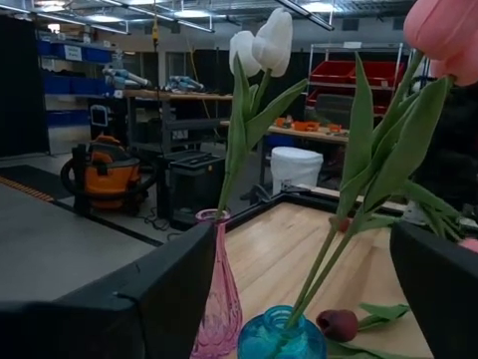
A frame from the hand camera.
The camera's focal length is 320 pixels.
how far sideways is the green stem at pixel x=268, y=71 from the tool tip
Answer in centimetres. Roughly is fine. Format: JSON Positive means right.

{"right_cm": -2}

fingertips to the teal vase at pixel x=263, y=330, forward component along the gripper's pointing direction only, in centimetres? Roughly is fine. Format: JSON

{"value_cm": 11}

how much do i slide the jaws over and up or down so they're lined up on the dark red tulip at pixel x=337, y=322
Answer in centimetres. Roughly is fine. Format: JSON Use signs: + is right and up.

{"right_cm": 5, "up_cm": -21}

Please report the distance between the fingertips and the pink vase at pixel x=217, y=340. Answer in centimetres. Roughly is fine. Format: JSON

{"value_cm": 28}

Is the dark red tulip at pixel x=337, y=322 beyond where the jaws end up after a 10 cm advance along their pointing direction? Format: JSON

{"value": true}

What's the lateral misalignment of the teal vase at pixel x=263, y=330 relative to the jaws, in centimetres? Roughly is fine. Format: JSON Count right as positive.

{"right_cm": -2}

Using the camera on my hand, how far up or down is the green stem at pixel x=268, y=71 from where I point, in centimetres? Roughly is fine. Format: JSON Positive means up.

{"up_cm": 5}

